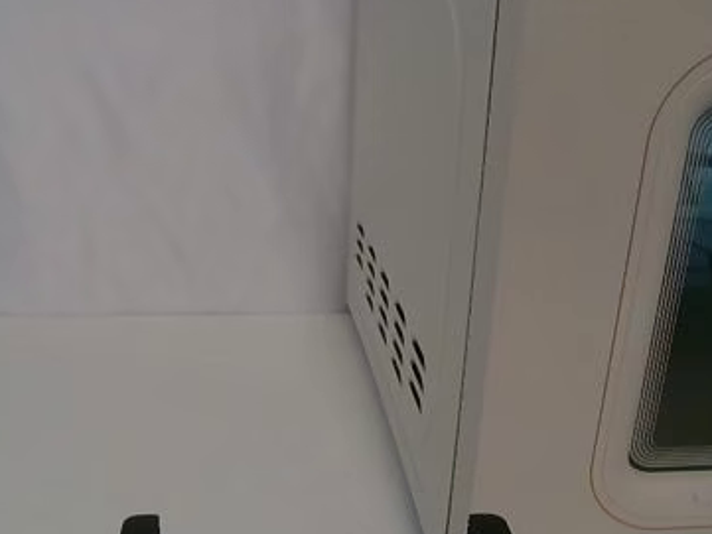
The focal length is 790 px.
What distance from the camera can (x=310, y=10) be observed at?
18.76 inches

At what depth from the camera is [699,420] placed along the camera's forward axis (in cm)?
26.3

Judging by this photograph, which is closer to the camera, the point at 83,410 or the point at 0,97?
the point at 83,410

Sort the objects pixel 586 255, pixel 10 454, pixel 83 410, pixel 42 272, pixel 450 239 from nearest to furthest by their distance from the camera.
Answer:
1. pixel 586 255
2. pixel 450 239
3. pixel 10 454
4. pixel 83 410
5. pixel 42 272

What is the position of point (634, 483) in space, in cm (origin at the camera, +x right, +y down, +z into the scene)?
(9.0, 7.1, 26.5)

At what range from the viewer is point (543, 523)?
26.6 cm

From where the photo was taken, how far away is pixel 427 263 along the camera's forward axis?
30.6 centimetres

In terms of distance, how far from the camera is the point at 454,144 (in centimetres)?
26.1

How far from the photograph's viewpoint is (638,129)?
8.56 inches

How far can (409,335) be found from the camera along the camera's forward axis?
0.343m

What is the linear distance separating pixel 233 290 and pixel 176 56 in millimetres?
162

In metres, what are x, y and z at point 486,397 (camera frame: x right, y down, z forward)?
(0.039, 0.039, 0.243)

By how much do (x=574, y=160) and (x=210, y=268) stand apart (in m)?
0.353

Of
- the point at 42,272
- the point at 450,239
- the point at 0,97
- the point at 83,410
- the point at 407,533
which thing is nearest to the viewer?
the point at 450,239

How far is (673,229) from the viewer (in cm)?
23.3

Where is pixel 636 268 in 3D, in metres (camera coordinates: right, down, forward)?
(0.080, 0.001, 0.235)

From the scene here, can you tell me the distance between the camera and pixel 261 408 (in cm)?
42.8

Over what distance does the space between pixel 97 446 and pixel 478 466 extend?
21.7 cm

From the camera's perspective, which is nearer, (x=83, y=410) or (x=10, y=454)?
(x=10, y=454)

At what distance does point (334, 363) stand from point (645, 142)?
29.3 centimetres

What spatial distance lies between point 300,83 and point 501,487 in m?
0.311

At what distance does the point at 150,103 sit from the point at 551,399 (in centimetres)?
33.5

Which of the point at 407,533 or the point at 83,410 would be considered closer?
the point at 407,533
